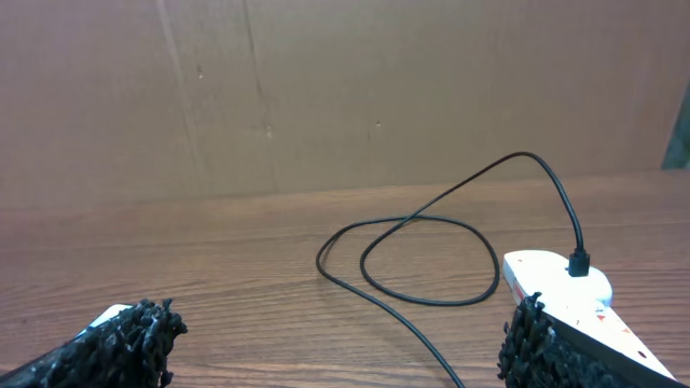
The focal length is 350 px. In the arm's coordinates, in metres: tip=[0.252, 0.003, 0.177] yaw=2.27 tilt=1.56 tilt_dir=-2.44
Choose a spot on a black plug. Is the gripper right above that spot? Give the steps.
Black plug: pixel (578, 265)
Where the gripper would land: below the picture
Error right in the picture: about 0.181 m
Error up in the picture: about 0.161 m
Picture right, in the arm's axes = (cos(yaw), sin(yaw)) = (cos(2.27), sin(2.27)) = (-0.644, 0.765)
Picture up, in the arm's axes = (-sin(yaw), cos(yaw)) = (-0.765, -0.644)
Move = error right * picture right + error up * picture up = 0.181 * (-0.644, 0.765) + 0.161 * (-0.765, -0.644) = (-0.240, 0.035) m
Target = tip + move = (0.252, 0.003) + (-0.240, 0.035) = (0.012, 0.038) m
Distance to move = sqrt((-0.240)^2 + 0.035^2) = 0.243 m
Lined up (within 0.02 m)? 0.243 >= 0.02, so no
